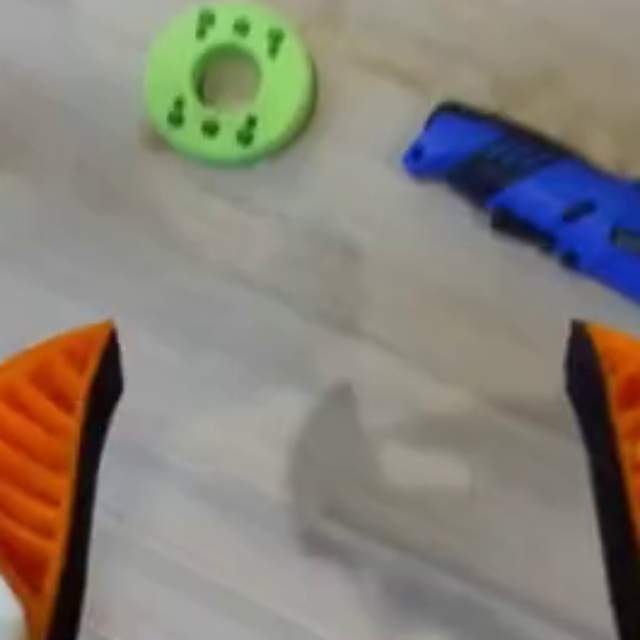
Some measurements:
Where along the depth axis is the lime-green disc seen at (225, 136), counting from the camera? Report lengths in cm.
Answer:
Roughly 45.9 cm from the viewpoint.
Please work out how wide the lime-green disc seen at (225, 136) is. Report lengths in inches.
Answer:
Somewhere near 3.5 in.
